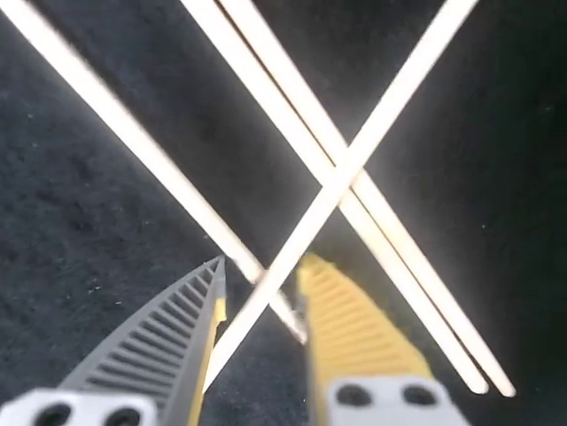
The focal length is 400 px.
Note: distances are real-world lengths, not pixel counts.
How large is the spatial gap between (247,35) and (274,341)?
0.09 metres

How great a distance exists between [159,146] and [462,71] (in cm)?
8.2

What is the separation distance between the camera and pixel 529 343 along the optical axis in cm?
12.9

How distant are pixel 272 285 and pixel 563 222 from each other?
0.281ft

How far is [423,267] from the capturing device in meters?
0.12

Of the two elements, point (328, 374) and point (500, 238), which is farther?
point (500, 238)

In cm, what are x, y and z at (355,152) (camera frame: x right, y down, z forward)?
(2.2, -1.5, 10.9)

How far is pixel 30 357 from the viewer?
137 millimetres

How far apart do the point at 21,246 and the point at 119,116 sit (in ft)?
0.17

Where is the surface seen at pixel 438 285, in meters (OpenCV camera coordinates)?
(0.050, 0.024, 0.124)

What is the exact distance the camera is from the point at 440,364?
13.3 cm

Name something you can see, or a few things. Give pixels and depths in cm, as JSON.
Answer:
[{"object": "slanted chopstick", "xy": [381, 116], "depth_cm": 10.7}]

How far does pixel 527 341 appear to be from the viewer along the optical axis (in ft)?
0.42

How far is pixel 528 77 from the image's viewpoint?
4.05 inches

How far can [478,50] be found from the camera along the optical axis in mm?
101

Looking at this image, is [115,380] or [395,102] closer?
[115,380]

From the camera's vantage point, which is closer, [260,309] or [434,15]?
[434,15]

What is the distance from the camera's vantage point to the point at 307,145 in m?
0.11
